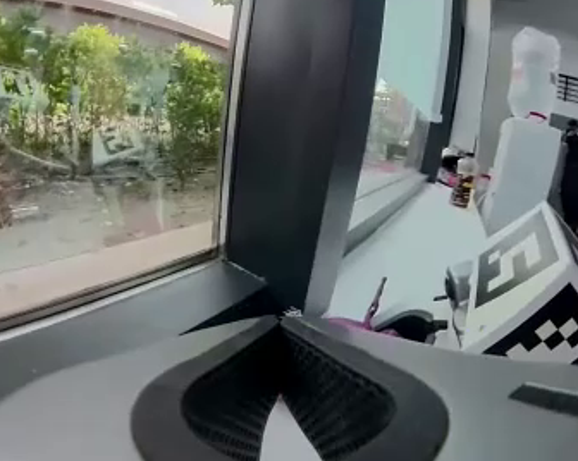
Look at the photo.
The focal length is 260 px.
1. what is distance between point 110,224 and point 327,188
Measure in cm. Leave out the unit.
19.3
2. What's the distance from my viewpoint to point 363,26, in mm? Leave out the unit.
174
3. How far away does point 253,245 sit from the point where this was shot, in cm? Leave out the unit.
27.6
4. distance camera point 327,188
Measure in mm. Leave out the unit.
212
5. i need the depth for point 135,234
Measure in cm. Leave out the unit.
22.7
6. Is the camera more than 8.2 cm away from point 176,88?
yes
